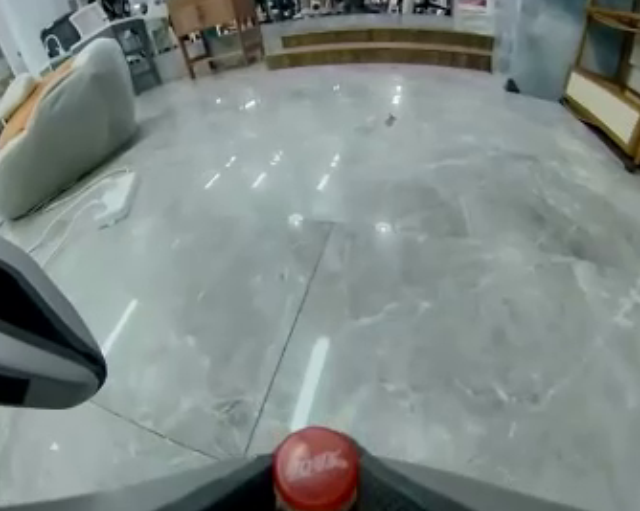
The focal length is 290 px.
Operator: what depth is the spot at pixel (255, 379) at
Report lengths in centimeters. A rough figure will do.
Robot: About 32 cm from the camera.
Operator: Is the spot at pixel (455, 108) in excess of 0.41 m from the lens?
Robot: Yes.
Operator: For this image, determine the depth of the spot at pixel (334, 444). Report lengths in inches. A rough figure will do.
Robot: The depth is 3 in.
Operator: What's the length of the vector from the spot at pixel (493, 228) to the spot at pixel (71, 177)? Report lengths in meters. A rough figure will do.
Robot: Just about 1.40 m.
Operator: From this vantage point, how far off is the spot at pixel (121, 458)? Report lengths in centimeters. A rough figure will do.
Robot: I'd say 25 cm.
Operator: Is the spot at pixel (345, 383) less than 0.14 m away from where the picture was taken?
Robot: No.
